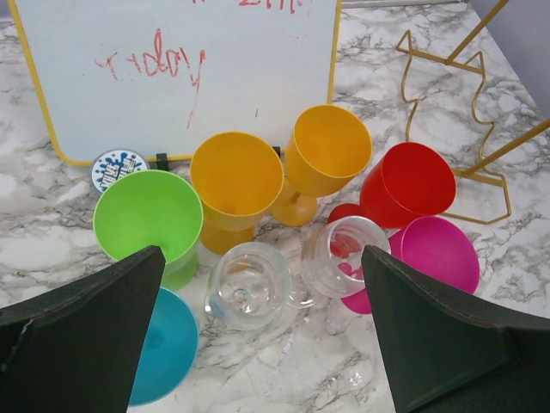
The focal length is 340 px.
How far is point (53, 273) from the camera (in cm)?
38.6
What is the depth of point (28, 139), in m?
0.43
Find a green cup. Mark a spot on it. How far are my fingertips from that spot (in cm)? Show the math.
Where the fingertips would meet: pixel (262, 253), depth ≈ 14.9 cm
Green cup: pixel (151, 206), depth ≈ 32.2 cm
Forward = object depth - fingertip depth = 32.2 - 14.9 = 17.3 cm
Right of the fingertips ≈ -11.4 cm
Down from the fingertips ≈ -2.2 cm
Total distance = sqrt(forward^2 + right^2 + down^2) = sqrt(17.3^2 + (-11.4)^2 + (-2.2)^2) = 20.8 cm
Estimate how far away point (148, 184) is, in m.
0.29
